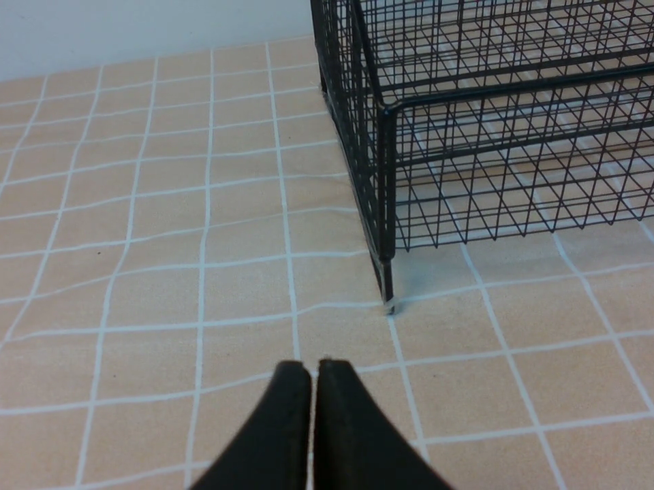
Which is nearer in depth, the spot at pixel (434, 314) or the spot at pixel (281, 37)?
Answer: The spot at pixel (434, 314).
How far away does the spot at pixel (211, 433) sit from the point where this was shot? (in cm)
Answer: 27.5 cm.
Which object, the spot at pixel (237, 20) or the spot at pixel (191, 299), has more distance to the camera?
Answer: The spot at pixel (237, 20).
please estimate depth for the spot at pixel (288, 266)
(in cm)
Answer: 35.7 cm.
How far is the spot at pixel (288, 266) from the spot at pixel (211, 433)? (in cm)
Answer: 11.4 cm.
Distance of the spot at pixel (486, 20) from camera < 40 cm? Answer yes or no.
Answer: No.
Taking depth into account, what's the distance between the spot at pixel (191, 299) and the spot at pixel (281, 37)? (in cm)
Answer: 36.0 cm.
